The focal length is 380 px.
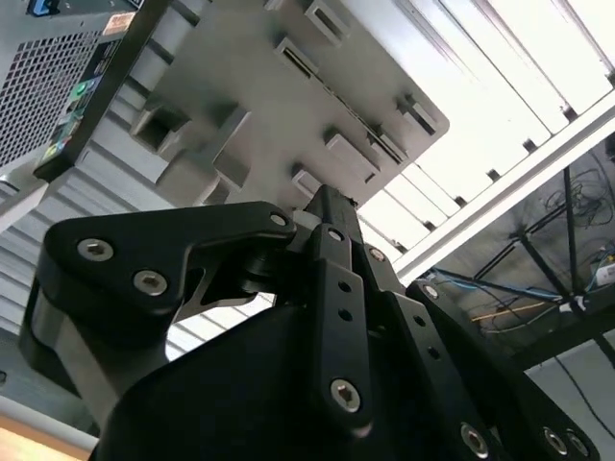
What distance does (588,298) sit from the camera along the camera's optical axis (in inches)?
42.06

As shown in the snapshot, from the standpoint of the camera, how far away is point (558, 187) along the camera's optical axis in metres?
1.247

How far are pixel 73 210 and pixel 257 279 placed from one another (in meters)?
0.385

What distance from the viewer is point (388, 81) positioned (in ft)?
1.052

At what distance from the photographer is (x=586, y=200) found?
126.9cm

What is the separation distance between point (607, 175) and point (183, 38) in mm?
1408

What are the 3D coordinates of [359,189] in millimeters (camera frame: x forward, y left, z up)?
(375, -53, 37)

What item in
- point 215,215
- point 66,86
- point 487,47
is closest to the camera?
point 215,215

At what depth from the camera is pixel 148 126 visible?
1.066ft

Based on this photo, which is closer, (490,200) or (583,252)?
(490,200)

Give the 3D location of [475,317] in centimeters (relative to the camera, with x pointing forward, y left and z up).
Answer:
(150.4, -67.2, -35.7)

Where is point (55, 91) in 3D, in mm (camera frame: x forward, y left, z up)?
(262, 174, 95)

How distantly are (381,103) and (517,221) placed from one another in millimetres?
1198

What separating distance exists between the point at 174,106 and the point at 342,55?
15.5 cm

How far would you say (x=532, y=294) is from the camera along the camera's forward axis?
1.265 meters

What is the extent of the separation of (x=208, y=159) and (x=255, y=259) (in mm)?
143

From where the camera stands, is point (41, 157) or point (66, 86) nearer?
point (66, 86)

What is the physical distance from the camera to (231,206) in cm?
11.1

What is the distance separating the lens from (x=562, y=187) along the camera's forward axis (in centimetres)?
124.8

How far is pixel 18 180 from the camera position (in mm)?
311

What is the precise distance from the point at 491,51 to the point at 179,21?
259 mm

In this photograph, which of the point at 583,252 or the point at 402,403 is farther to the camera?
the point at 583,252

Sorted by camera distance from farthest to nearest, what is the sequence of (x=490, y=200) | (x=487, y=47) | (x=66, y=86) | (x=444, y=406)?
1. (x=490, y=200)
2. (x=487, y=47)
3. (x=66, y=86)
4. (x=444, y=406)
